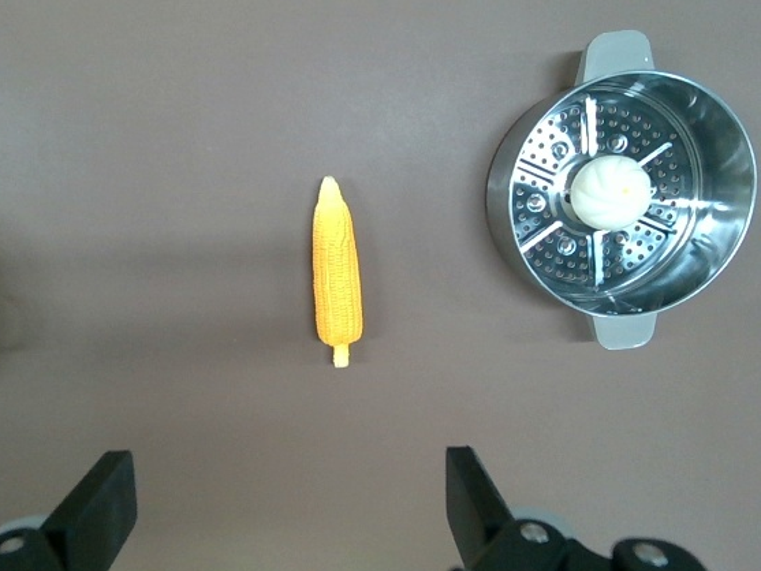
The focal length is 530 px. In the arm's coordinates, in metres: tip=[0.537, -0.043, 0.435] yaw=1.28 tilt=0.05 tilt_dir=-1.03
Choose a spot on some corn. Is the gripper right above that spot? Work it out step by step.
Corn: at (334, 249)
Where the gripper would land: (325, 265)
Offset right in the picture ~ 0.010 m
Offset up in the picture ~ 0.016 m
Picture right, in the arm's axes = (cos(yaw), sin(yaw)) = (cos(1.28), sin(1.28)) = (0.287, 0.958)
Picture up, in the arm's axes = (-sin(yaw), cos(yaw)) = (-0.958, 0.287)
Move = offset right * picture right + offset up * picture up = 0.010 * (0.287, 0.958) + 0.016 * (-0.958, 0.287) = (-0.012, 0.014) m
New position = tip + move = (0.537, -0.043) + (-0.012, 0.014) = (0.525, -0.029) m
Distance to move = sqrt((-0.012)**2 + 0.014**2) = 0.018 m
Lined up (within 0.02 m)? 0.018 < 0.02, so yes
